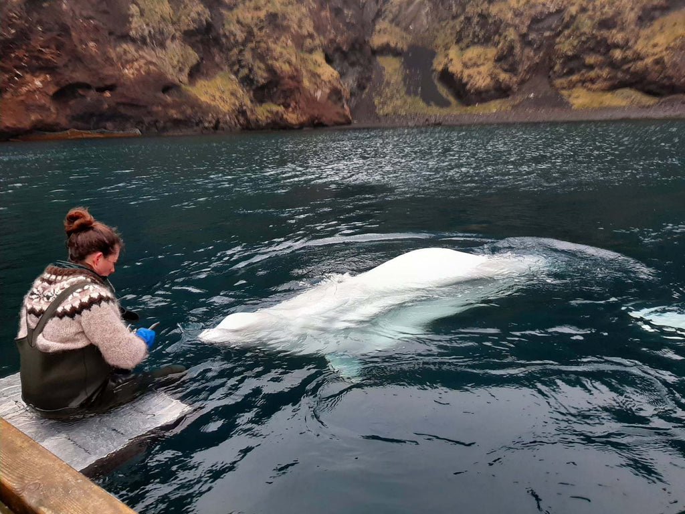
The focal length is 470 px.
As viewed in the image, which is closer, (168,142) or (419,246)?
(419,246)

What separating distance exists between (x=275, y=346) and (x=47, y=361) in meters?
2.46

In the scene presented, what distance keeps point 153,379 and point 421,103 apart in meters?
73.7

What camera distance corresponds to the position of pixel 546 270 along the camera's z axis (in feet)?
24.6

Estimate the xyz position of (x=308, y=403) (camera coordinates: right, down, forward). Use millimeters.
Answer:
(-331, 1410, 4500)

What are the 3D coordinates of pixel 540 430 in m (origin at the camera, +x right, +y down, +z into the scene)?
(1.68, 1.47, 3.99)

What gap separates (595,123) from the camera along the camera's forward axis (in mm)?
46406

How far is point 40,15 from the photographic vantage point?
1937 inches

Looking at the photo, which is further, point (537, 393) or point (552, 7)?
point (552, 7)

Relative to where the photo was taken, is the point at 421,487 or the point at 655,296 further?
the point at 655,296

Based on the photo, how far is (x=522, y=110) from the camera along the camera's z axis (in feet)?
209

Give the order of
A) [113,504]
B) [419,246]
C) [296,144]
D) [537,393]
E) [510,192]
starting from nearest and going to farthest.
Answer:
[113,504] → [537,393] → [419,246] → [510,192] → [296,144]

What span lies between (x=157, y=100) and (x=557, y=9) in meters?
56.5

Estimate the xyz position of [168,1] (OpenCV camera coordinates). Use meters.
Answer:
(-22.45, -33.00, 60.59)

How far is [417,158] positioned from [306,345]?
2086cm

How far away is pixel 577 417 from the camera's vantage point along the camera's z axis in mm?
4082

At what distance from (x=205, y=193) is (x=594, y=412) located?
48.3ft

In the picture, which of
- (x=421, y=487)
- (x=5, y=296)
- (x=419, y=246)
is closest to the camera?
(x=421, y=487)

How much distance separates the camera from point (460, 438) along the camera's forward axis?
12.9 feet

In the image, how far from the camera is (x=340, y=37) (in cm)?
7362

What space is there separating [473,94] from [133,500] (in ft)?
243

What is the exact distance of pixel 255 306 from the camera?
21.9 feet

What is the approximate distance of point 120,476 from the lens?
11.5ft
